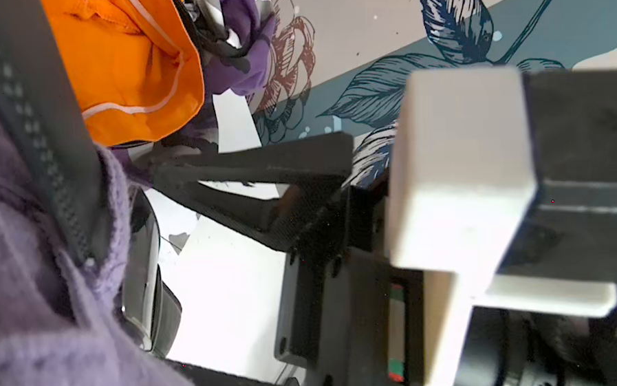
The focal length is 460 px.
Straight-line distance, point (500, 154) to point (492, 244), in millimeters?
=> 17 millimeters
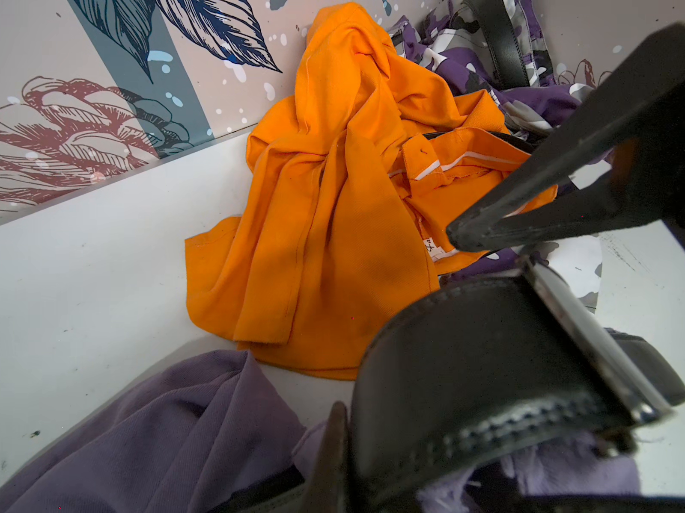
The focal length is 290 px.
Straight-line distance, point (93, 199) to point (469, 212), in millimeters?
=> 475 millimeters
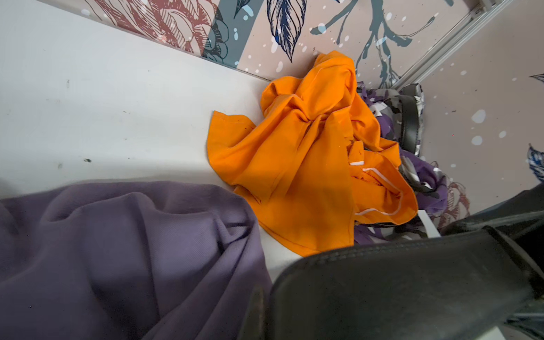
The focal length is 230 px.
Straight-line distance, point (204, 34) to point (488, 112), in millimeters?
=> 743 millimeters
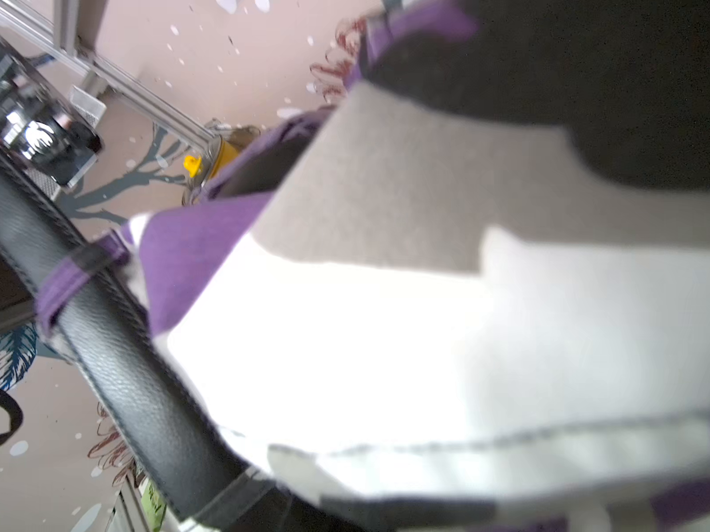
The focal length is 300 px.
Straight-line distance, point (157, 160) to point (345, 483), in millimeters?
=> 836 millimeters
